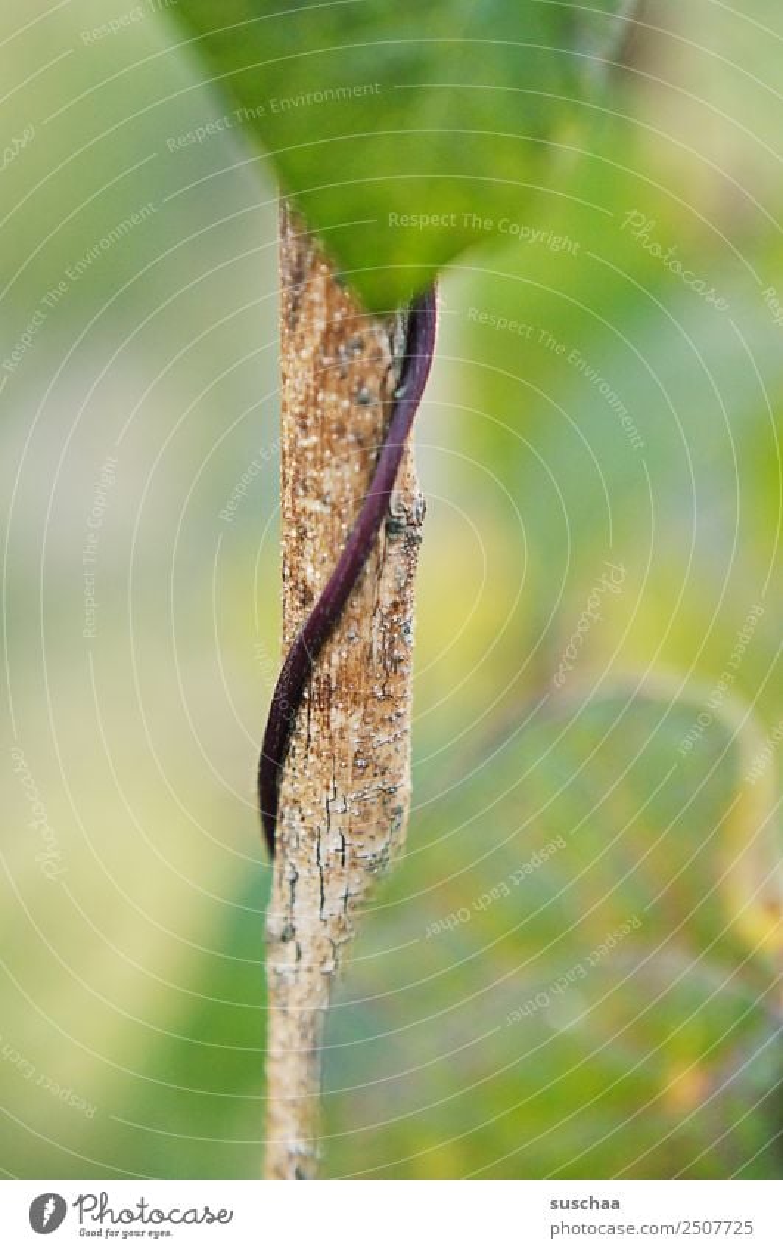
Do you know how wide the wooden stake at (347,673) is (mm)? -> Somewhere near 17mm.
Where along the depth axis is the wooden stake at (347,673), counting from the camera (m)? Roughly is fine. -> About 0.23m from the camera.
